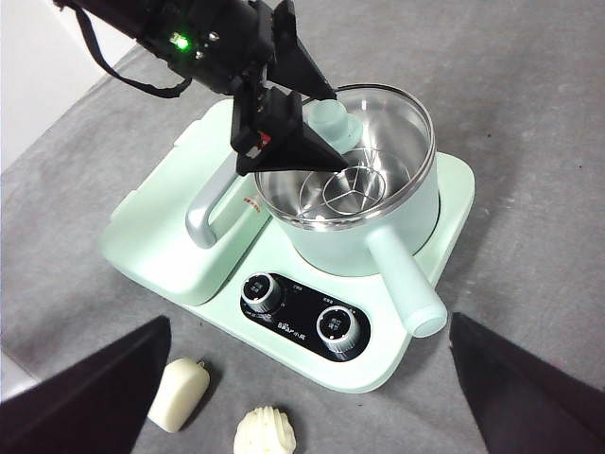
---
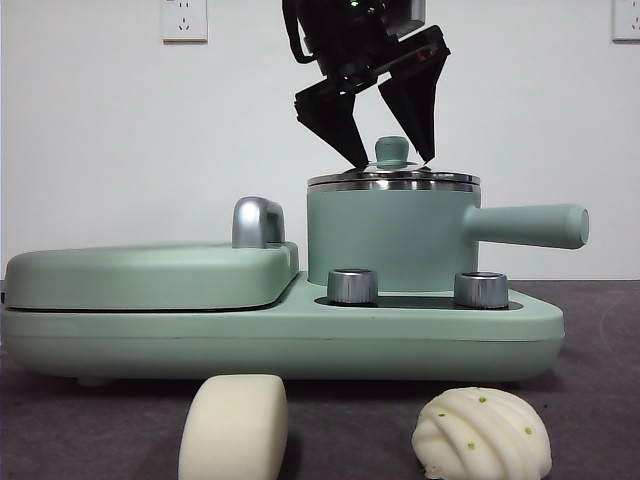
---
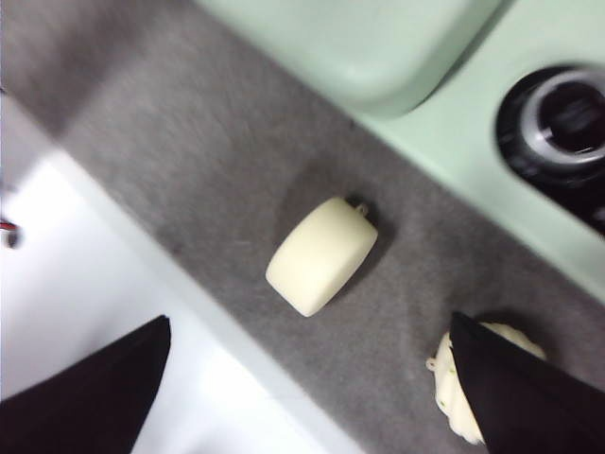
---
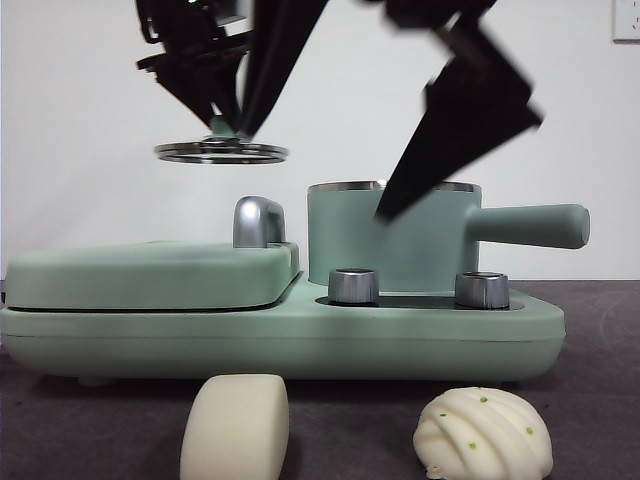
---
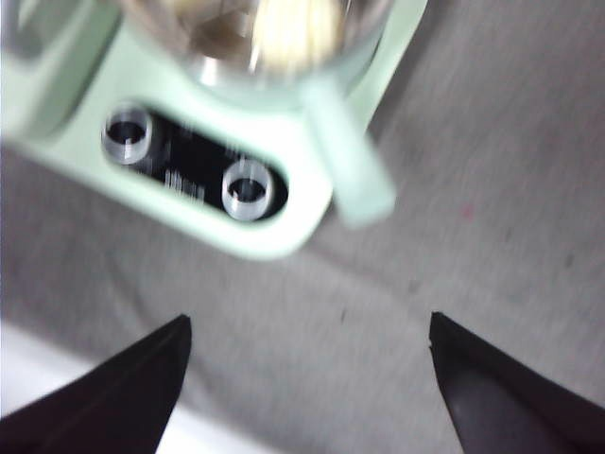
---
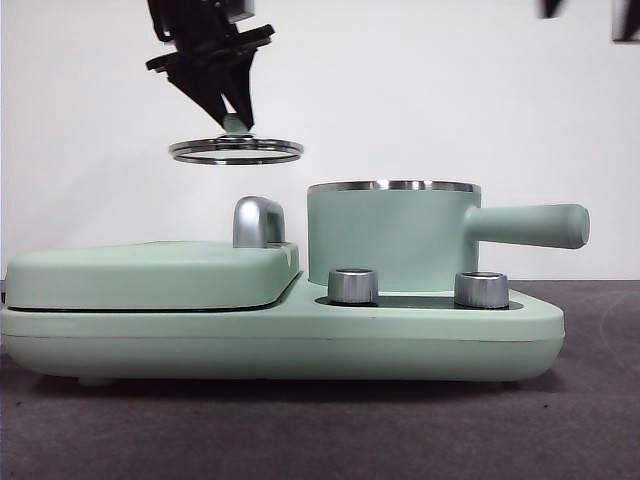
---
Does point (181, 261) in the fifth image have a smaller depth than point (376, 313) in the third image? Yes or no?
No.
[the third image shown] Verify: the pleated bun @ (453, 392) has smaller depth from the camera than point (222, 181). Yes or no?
Yes.
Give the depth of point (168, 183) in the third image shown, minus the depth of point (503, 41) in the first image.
-0.300 meters.
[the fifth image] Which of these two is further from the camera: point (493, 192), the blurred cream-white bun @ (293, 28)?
Point (493, 192).
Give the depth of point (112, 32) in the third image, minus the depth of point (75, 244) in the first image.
-0.309 meters.
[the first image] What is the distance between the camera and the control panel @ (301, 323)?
0.379 meters.
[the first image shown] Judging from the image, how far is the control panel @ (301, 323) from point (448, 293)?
0.147 meters.
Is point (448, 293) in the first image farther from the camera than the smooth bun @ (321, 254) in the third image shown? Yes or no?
Yes.
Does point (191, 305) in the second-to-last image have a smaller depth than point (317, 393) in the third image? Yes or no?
No.
